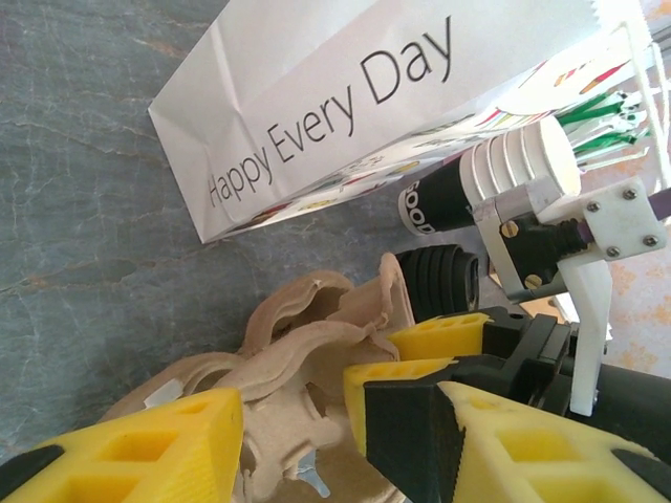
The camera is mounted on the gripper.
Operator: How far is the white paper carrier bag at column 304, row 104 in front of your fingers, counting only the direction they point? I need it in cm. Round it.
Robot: 15 cm
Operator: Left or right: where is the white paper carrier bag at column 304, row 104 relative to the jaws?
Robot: left
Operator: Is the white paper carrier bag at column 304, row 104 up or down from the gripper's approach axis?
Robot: up
